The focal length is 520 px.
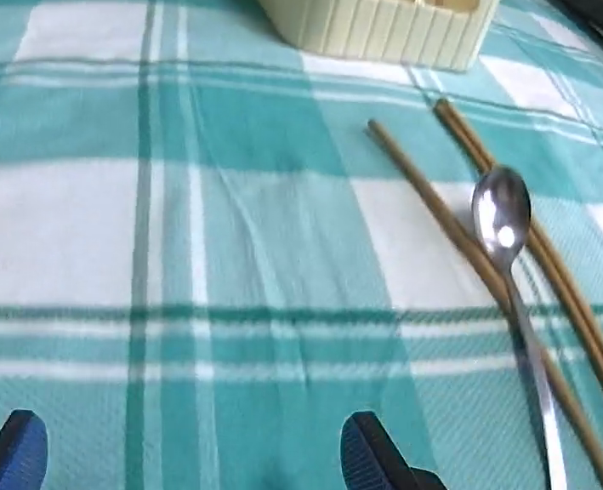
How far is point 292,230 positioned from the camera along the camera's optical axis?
21.5 cm

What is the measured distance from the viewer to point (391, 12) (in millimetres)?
319

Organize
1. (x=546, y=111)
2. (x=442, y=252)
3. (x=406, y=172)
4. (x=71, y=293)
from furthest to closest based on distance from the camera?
1. (x=546, y=111)
2. (x=406, y=172)
3. (x=442, y=252)
4. (x=71, y=293)

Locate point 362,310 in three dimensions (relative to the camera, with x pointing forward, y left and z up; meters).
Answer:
(0.196, -0.023, -0.024)

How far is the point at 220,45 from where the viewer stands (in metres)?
0.31

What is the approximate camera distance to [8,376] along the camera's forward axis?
0.14 meters

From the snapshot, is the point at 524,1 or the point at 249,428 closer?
the point at 249,428

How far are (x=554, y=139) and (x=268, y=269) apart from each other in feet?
0.86

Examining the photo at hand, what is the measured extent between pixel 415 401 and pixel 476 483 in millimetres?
37

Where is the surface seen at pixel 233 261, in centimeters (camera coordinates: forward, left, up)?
(19.7, 2.6, -0.6)

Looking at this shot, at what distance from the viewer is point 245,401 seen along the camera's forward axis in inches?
6.27

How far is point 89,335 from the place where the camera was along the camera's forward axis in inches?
6.29

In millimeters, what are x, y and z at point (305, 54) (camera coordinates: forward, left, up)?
(327, -6, 123)

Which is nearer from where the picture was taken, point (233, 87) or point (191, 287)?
point (191, 287)

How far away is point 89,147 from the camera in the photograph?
221 millimetres

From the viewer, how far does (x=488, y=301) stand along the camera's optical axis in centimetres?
21.8

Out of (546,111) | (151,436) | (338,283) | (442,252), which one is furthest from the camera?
(546,111)

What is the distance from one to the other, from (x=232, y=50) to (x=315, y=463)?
24.9 cm

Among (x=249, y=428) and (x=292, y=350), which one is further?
(x=292, y=350)

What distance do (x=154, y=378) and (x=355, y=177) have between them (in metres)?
0.14

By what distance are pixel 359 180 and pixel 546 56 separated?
35.8 centimetres

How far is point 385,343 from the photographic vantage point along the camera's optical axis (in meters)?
0.19

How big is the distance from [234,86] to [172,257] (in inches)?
5.12
